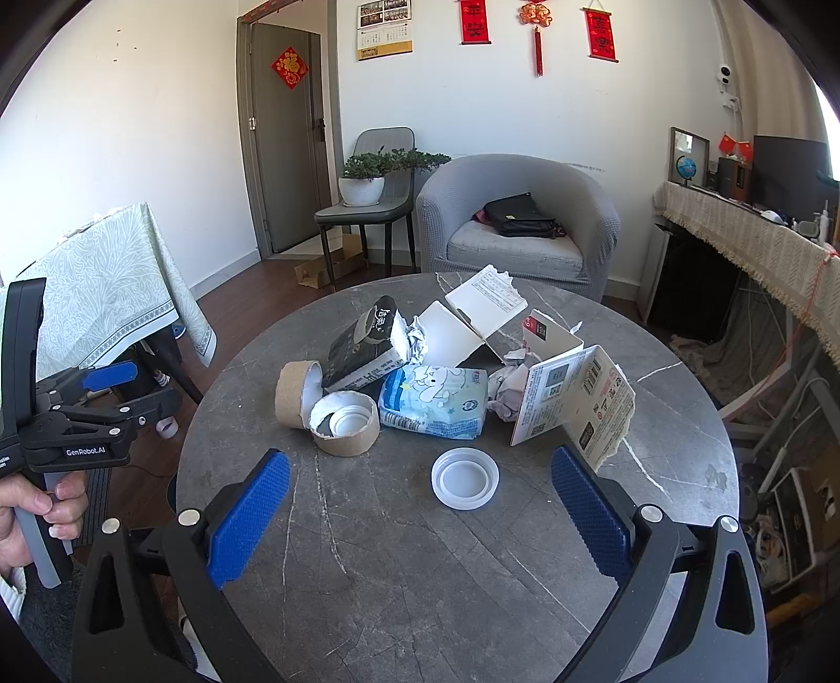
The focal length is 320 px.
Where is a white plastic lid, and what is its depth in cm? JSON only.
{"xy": [465, 478], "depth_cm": 18.7}
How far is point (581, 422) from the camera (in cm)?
19.5
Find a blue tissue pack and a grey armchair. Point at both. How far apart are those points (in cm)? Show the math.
Blue tissue pack: pixel (436, 400), depth: about 23.0 cm
Grey armchair: pixel (516, 252), depth: about 102.0 cm
Gap in the image plane: about 49.3 cm
Depth gap = 102.0 - 23.0 = 79.0 cm
Straight-line distance = sqrt(gap in the image plane^2 + depth gap^2) = sqrt(49.3^2 + 79.0^2) = 93.1 cm
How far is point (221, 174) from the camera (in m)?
1.67
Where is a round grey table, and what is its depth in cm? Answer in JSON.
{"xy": [368, 552], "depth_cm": 15.2}
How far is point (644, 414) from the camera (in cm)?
21.8
